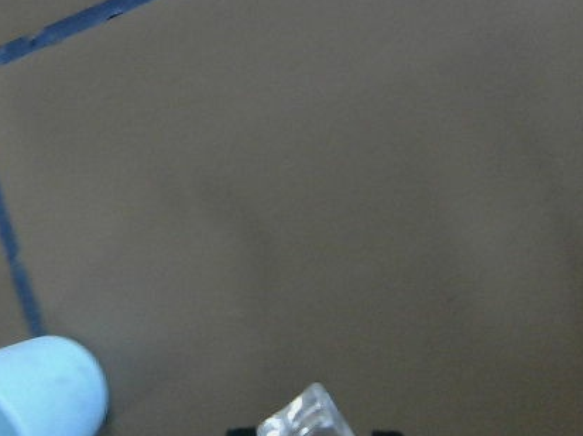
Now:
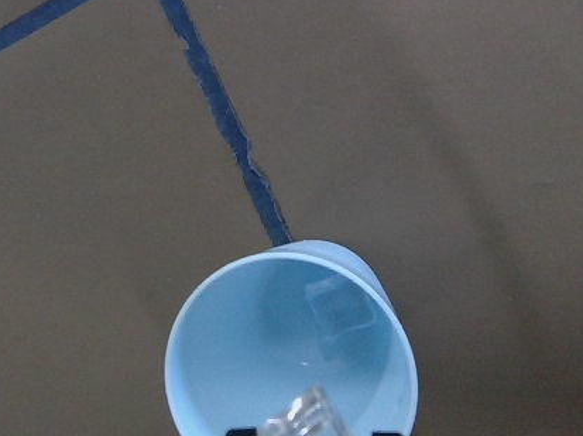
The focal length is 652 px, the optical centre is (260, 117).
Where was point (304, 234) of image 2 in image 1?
[53, 329]
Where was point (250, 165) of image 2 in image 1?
[17, 265]
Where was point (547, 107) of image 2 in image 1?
[246, 253]
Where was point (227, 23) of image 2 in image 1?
[10, 144]
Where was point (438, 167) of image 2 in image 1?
[159, 289]
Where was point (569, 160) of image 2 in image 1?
[258, 298]
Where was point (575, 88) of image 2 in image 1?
[268, 240]
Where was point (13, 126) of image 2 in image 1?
out of view
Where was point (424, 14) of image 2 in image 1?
[161, 161]
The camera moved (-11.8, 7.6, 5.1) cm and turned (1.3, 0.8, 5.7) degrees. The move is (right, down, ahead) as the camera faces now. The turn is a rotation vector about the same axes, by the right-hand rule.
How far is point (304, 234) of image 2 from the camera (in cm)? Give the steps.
In image 1: (53, 329)
Lens distortion: small
Without the rotation = (53, 329) rotated by (-1.3, -0.8, -5.7) degrees = (64, 367)
Parallax in x = 64 - 304 = -240 px
Pixels from centre = 64 - 260 = -196 px
Depth = (focal length * move right - pixels from centre * move ahead) / parallax = (652 * (-11.8) - (-196) * 5.1) / (-240) = (-7693.6 - (-999.6)) / (-240) = -6694 / (-240) = 27.9 cm
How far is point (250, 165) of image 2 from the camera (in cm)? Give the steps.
In image 1: (17, 265)
Lens distortion: small
Without the rotation = (17, 265) rotated by (-1.3, -0.8, -5.7) degrees = (22, 306)
Parallax in x = 22 - 250 = -228 px
Pixels from centre = 22 - 260 = -238 px
Depth = (focal length * move right - pixels from centre * move ahead) / parallax = (652 * (-11.8) - (-238) * 5.1) / (-228) = (-7693.6 - (-1213.8)) / (-228) = -6479.8 / (-228) = 28.4 cm
